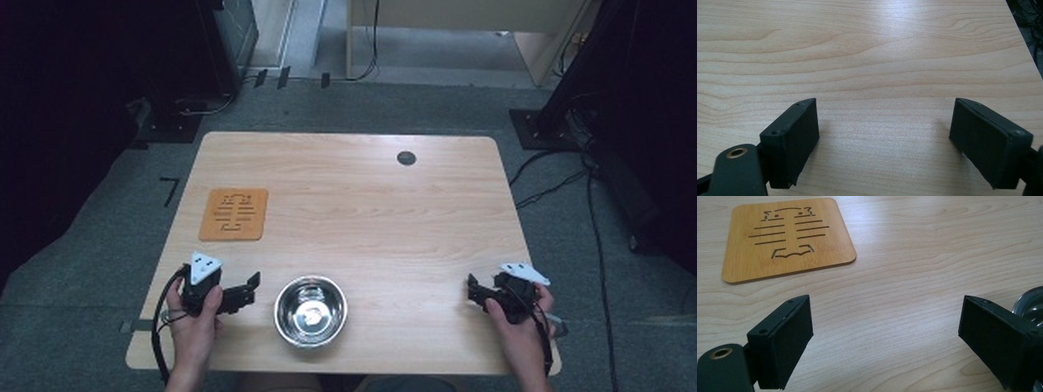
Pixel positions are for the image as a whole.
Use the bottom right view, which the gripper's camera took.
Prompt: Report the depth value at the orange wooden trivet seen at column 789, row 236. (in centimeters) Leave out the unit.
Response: 21.6

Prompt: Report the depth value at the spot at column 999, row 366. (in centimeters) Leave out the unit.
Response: 7.1

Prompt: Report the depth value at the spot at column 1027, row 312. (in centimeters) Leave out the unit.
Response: 14.3

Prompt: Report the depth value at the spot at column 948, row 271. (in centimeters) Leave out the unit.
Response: 21.0

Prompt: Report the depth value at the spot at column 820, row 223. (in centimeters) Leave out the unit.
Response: 23.6

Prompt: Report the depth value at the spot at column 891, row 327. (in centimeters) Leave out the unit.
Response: 16.4

